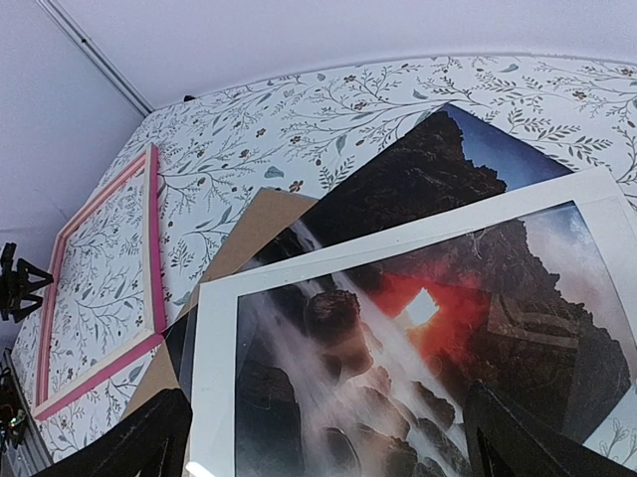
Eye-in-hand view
Could you figure out which of the spot at (x=506, y=241) and the spot at (x=314, y=116) is farther away? Answer in JSON.

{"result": "spot at (x=314, y=116)"}

How far is the spot at (x=75, y=304) to the spot at (x=205, y=305) in inches? Answer in JSON.

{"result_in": 13.0}

Which is the more distant of the spot at (x=75, y=304) and the spot at (x=365, y=131)? Answer in JSON.

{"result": "spot at (x=75, y=304)"}

what depth is the spot at (x=501, y=444) at
Measure in inches. Answer in JSON.

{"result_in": 2.9}

depth check: the spot at (x=106, y=187) beyond the spot at (x=205, y=305)? Answer in JSON.

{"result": true}

In the actual world, the spot at (x=501, y=444) is how far from the spot at (x=314, y=116) in inches? Answer in JSON.

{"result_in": 16.2}

What's the straight distance from the spot at (x=365, y=131) over to the spot at (x=506, y=241) in inches? Answer in JSON.

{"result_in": 7.9}

